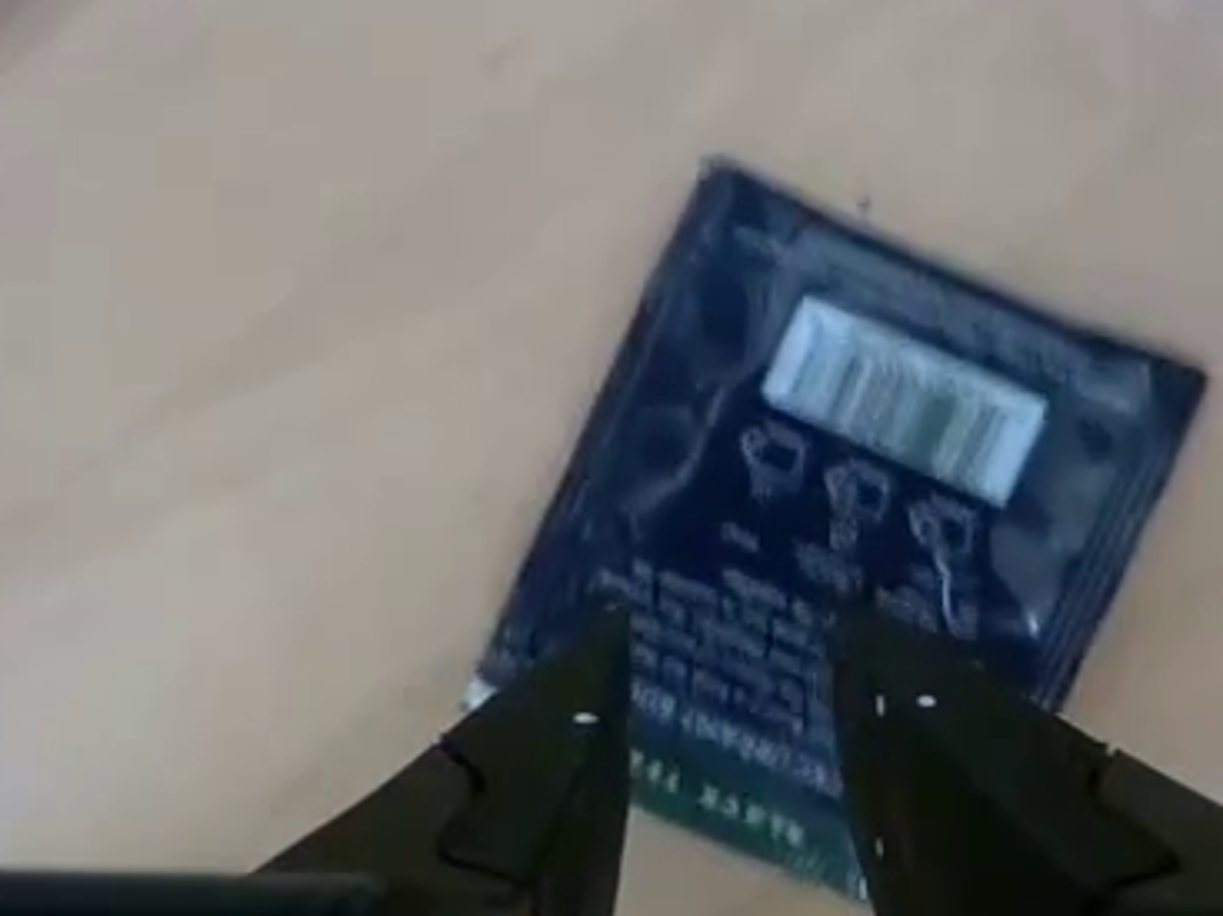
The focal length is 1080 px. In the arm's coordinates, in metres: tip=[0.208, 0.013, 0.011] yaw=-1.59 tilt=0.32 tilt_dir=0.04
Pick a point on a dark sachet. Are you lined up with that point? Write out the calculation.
Dark sachet: pixel (854, 494)
Spot straight below the gripper: (691, 634)
Gap right in the picture ≈ 0.019 m
Gap up in the picture ≈ 0.016 m
Picture right, in the arm's axes = (cos(yaw), sin(yaw)) = (cos(-1.59), sin(-1.59)) = (-0.019, -1.000)
Picture up, in the arm's axes = (-sin(yaw), cos(yaw)) = (1.000, -0.019)
Move = gap right × picture right + gap up × picture up = 0.019 × (-0.019, -1.000) + 0.016 × (1.000, -0.019) = (0.016, -0.019) m
Goal = tip + move = (0.208, 0.013) + (0.016, -0.019) = (0.224, -0.006) m
Distance to move = √(0.016² + (-0.019)²) = 0.025 m
Lined up (within 0.02 m)? 0.025 ≥ 0.02, so no
